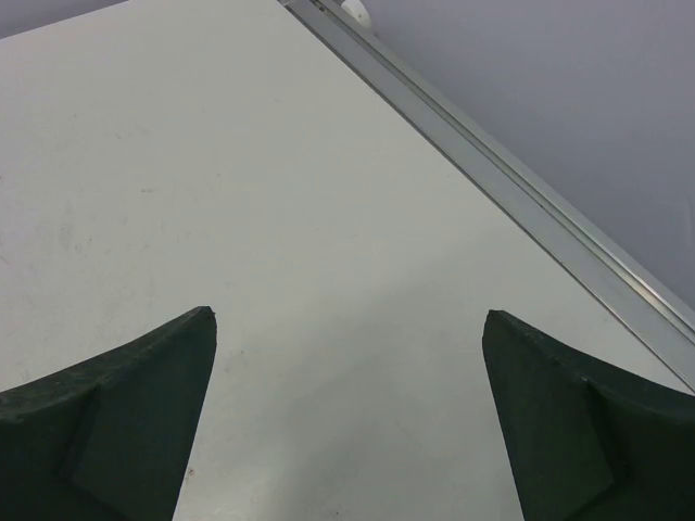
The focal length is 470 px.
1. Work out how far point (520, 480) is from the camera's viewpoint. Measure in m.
Roughly 0.116 meters.
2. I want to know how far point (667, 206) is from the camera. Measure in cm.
Roughly 27.4 centimeters.
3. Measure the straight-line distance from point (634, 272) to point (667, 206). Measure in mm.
Roughly 43 millimeters.
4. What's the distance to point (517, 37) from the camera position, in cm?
Roughly 31.4 centimeters.
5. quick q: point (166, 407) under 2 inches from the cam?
No.
